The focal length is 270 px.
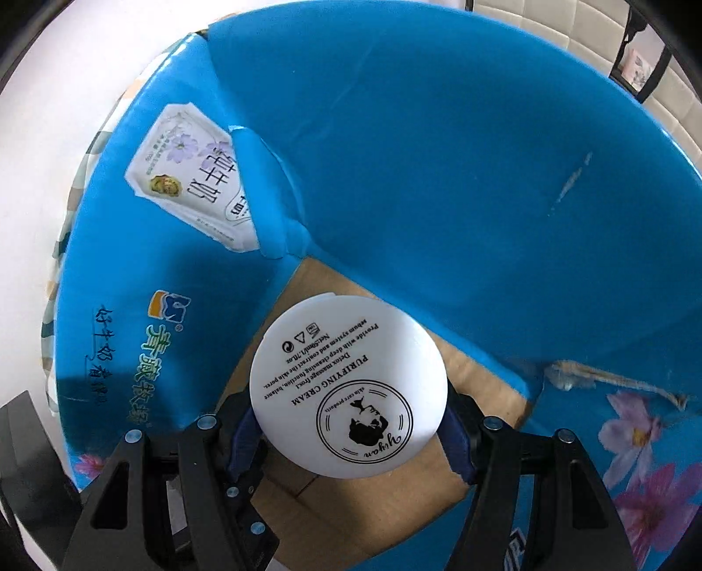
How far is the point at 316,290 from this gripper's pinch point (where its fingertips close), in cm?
4.5

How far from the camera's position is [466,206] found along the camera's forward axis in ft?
0.20

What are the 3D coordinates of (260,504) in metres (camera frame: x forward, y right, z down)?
(0.148, -0.063, 0.150)

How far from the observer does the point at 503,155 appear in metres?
0.04

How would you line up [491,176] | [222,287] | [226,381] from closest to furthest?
[491,176] → [222,287] → [226,381]

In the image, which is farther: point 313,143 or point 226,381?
point 226,381

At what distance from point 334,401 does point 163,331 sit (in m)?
0.10

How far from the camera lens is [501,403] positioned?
10.8 cm

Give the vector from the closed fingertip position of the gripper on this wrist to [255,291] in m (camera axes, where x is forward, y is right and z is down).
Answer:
(0.008, -0.049, -0.040)

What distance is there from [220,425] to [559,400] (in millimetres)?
130

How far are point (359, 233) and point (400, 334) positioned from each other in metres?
0.05

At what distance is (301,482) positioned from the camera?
5.51 inches

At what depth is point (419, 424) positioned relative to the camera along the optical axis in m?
0.07

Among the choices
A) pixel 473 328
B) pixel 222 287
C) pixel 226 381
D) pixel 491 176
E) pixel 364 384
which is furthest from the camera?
pixel 226 381

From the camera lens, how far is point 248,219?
111mm

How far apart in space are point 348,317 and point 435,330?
0.06m

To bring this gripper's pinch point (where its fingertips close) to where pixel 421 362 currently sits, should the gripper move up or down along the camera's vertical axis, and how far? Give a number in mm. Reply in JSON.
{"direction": "up", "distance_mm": 19}

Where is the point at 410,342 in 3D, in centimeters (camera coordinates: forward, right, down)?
(7.3, 1.8, 1.2)

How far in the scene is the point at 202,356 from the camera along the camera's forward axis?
0.14 metres

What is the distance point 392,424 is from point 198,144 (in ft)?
0.38

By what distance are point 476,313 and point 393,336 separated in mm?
41

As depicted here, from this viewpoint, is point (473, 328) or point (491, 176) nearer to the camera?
point (491, 176)

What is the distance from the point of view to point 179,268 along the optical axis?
0.10 meters

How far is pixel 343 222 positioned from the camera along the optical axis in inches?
4.05

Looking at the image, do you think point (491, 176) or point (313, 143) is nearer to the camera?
point (491, 176)

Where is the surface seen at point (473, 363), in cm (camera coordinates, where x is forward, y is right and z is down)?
(11.4, 5.8, 3.0)

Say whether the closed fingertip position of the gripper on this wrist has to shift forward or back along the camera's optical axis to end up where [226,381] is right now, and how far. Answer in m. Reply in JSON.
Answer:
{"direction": "forward", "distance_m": 0.028}
